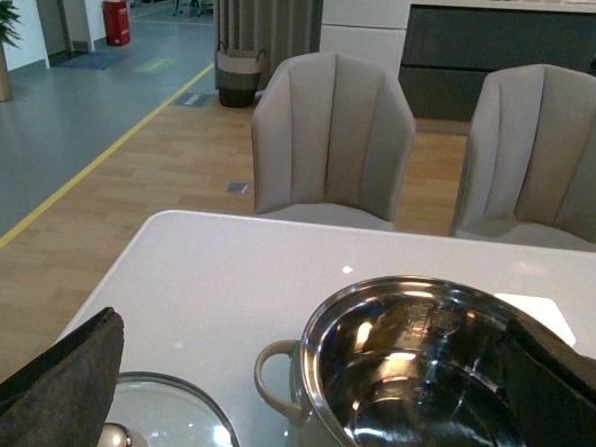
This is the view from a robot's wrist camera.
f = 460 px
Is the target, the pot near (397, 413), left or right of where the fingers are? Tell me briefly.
Hmm, right.

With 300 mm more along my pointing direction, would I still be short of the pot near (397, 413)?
No.

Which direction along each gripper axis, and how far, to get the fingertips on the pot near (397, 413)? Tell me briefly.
You'd move 119 mm right, 309 mm down and 220 mm forward.

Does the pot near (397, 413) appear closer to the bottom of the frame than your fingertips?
Yes.

